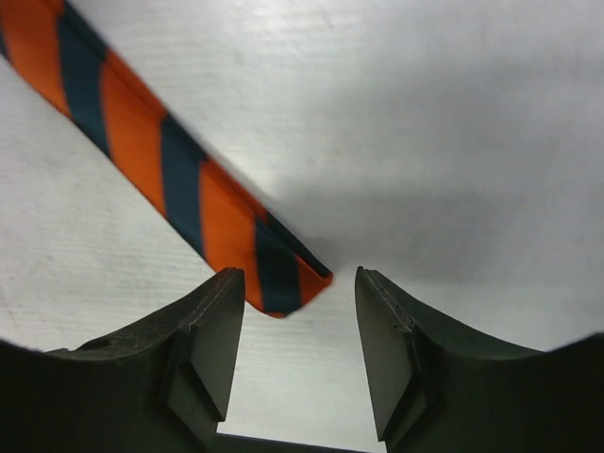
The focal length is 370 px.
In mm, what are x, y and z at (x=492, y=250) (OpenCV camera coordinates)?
(87, 11, 167)

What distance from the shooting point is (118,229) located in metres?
0.192

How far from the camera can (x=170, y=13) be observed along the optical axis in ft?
0.492

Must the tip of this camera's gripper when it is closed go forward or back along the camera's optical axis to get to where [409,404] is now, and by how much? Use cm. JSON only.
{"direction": "back", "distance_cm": 7.1}

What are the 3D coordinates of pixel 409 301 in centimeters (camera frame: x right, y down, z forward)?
(3.0, 2.1, 10.2)

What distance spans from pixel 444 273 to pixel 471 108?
0.074 metres

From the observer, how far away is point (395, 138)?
0.155 meters

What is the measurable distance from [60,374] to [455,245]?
0.160 metres

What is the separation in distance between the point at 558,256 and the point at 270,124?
0.140 metres

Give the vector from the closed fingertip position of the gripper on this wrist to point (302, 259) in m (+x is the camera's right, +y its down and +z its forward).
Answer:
(0.004, -0.003, 0.027)

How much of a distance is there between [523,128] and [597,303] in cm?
9.1

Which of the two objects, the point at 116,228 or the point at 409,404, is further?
the point at 116,228

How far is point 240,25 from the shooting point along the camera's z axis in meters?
0.148

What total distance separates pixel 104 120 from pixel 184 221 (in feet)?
0.186

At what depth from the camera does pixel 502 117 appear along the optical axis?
0.146 m

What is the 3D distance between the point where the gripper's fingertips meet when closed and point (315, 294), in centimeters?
3.8

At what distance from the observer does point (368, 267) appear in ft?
0.587

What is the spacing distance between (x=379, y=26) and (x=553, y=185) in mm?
96

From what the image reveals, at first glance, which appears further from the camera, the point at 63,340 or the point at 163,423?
the point at 63,340

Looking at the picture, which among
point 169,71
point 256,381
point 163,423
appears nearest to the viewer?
point 163,423

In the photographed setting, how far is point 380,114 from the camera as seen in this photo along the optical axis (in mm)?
153

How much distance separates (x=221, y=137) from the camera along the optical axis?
0.166m

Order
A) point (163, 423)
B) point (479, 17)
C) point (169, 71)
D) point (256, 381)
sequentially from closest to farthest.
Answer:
1. point (163, 423)
2. point (479, 17)
3. point (169, 71)
4. point (256, 381)

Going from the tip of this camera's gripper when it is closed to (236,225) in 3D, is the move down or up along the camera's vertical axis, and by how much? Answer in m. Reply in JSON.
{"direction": "up", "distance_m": 0.019}

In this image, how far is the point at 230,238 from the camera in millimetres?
177

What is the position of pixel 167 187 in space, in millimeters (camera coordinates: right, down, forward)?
(-62, -18, 173)

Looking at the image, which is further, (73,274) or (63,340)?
(63,340)
